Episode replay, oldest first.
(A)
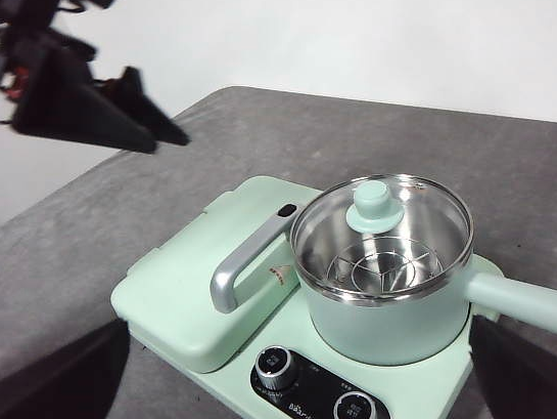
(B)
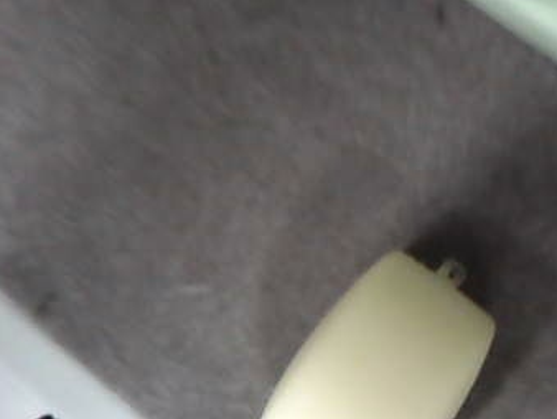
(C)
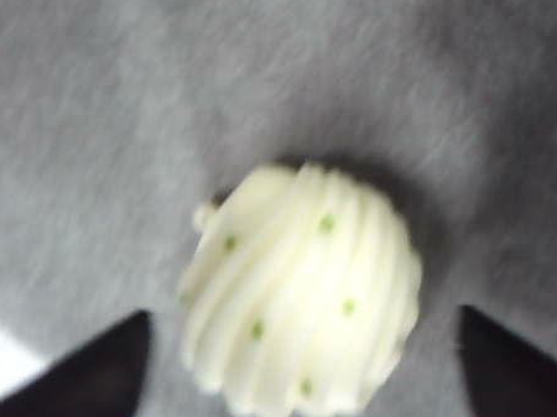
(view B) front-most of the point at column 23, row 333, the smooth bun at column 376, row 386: the smooth bun at column 376, row 386
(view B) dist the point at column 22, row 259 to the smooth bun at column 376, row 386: 5 inches
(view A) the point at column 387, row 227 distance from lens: 15 inches
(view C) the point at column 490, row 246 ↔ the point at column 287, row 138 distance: 2 inches
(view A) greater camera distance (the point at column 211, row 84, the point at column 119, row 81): the point at column 211, row 84
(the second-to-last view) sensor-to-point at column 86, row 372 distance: 9 inches
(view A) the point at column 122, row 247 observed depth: 28 inches
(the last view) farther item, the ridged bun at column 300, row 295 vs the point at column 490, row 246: the point at column 490, row 246
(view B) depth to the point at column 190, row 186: 9 inches
